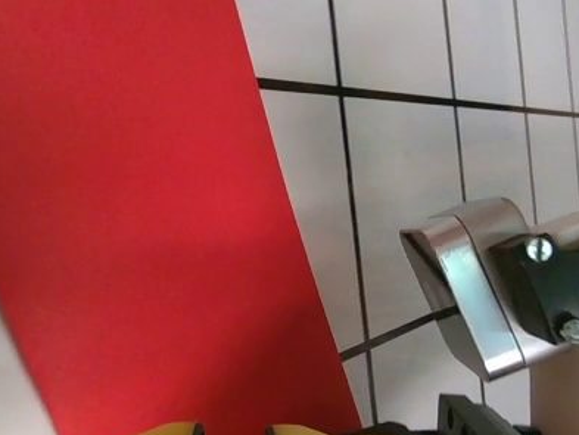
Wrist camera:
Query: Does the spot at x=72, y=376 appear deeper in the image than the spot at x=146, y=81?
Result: no
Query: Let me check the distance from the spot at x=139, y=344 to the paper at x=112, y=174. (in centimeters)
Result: approximately 4.5 centimetres
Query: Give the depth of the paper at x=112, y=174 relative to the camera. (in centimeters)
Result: approximately 14.8 centimetres
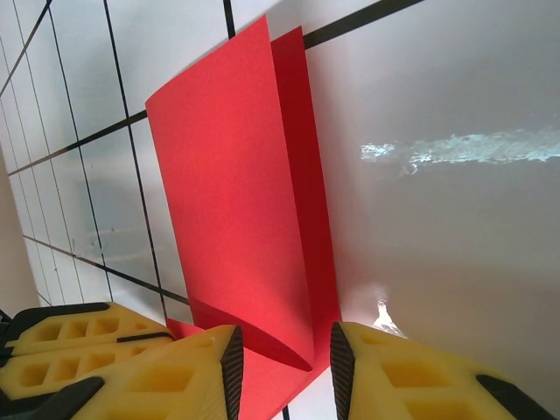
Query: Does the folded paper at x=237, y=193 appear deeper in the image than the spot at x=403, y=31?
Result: yes
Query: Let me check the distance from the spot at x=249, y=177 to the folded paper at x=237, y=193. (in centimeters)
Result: approximately 1.1 centimetres
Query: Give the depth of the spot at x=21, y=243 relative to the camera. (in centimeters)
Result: approximately 59.6 centimetres
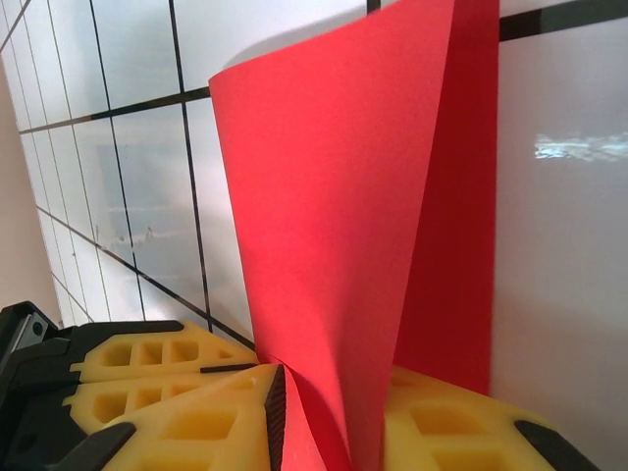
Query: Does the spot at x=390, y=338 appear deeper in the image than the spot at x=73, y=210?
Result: no
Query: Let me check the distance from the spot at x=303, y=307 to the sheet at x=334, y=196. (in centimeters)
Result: approximately 3.3 centimetres
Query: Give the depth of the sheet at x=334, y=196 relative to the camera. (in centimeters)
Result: approximately 8.6 centimetres
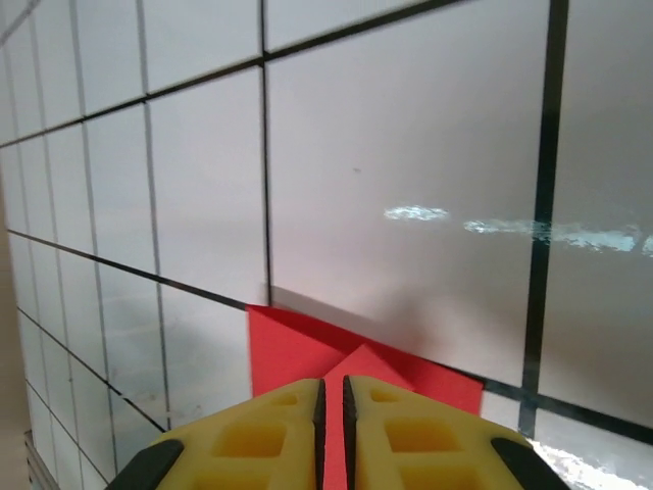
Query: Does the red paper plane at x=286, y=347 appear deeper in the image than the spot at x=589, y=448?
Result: yes
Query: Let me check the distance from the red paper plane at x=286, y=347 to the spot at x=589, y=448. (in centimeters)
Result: approximately 9.9 centimetres
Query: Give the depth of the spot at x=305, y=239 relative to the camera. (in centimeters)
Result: approximately 14.7 centimetres
